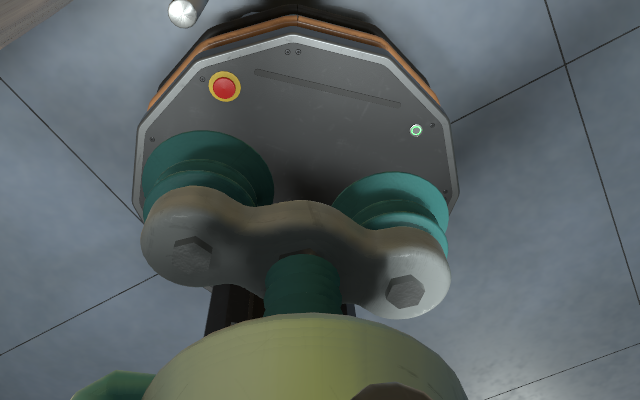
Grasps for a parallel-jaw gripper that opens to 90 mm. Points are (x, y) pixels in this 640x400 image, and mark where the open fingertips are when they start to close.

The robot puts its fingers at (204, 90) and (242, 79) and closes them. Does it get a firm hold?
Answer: Yes

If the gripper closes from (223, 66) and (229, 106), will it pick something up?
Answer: Yes

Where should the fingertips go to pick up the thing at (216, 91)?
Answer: [[205, 80], [243, 93]]

